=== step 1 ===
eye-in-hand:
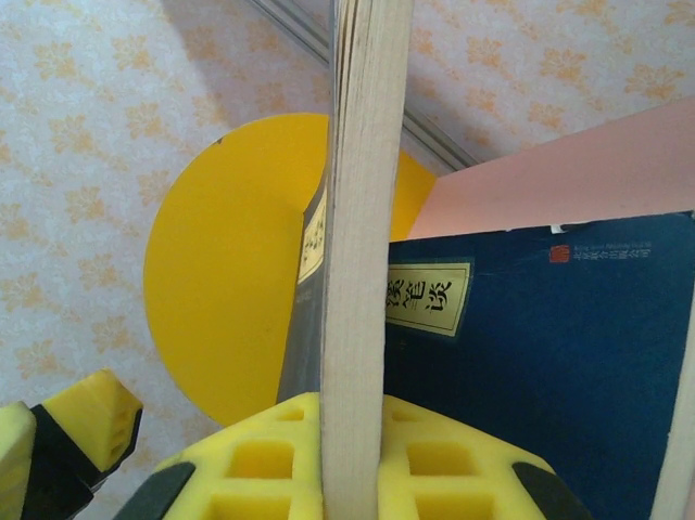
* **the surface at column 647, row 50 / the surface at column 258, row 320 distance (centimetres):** 45
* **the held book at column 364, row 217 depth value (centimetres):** 6
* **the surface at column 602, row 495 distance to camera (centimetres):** 10
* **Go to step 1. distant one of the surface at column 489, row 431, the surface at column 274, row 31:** surface at column 274, row 31
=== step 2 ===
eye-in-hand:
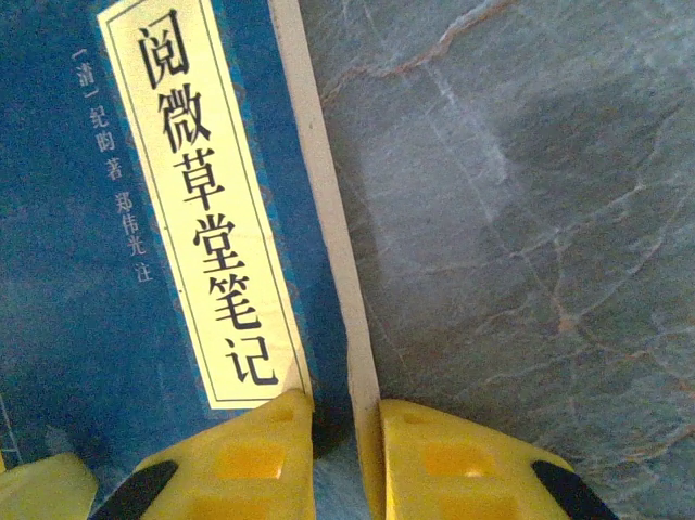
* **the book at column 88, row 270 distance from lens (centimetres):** 10
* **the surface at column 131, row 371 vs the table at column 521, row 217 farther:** surface at column 131, row 371
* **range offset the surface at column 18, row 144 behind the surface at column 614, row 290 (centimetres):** 4
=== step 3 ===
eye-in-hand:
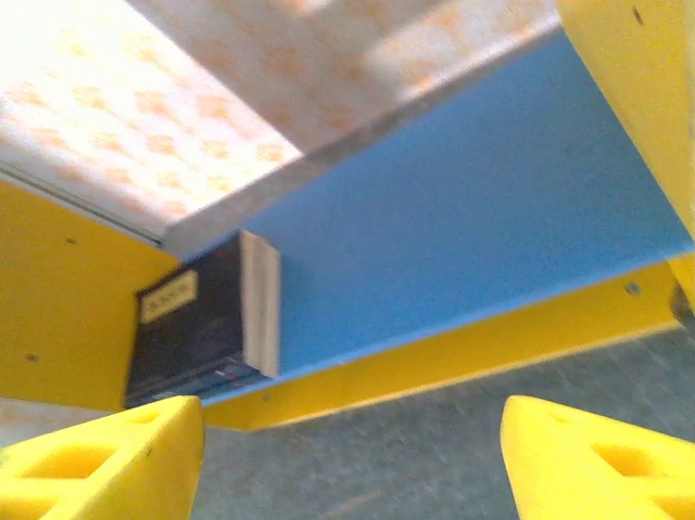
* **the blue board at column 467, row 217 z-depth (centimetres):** 31
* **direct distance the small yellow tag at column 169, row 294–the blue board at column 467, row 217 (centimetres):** 32
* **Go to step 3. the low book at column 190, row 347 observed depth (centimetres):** 39
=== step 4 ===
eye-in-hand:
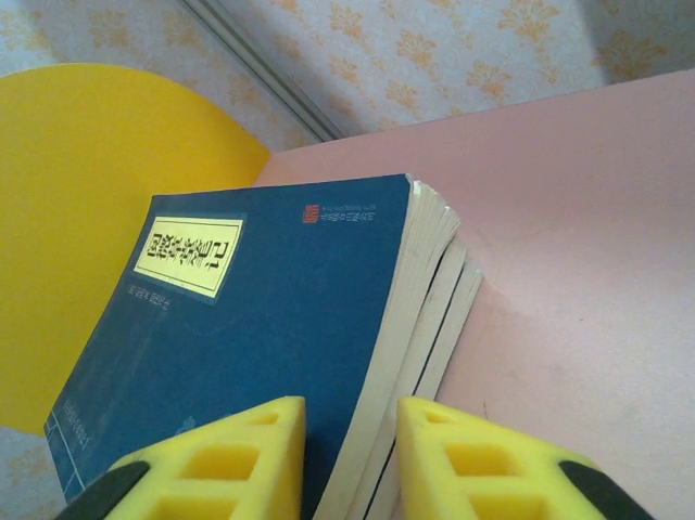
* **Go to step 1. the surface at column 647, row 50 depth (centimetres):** 41
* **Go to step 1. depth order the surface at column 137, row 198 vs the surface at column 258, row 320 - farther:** surface at column 137, row 198
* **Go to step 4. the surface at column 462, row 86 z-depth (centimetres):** 51
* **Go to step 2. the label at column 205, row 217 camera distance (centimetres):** 9
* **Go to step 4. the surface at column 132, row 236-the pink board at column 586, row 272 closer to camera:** pink board at column 586, row 272
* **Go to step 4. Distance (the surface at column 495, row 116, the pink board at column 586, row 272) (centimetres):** 8
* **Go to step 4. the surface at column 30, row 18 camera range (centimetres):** 52
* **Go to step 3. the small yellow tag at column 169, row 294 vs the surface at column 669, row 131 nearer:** surface at column 669, row 131
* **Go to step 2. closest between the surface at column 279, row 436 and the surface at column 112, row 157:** surface at column 279, row 436
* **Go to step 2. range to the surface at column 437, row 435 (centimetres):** 7
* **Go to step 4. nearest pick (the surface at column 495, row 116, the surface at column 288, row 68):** surface at column 495, row 116
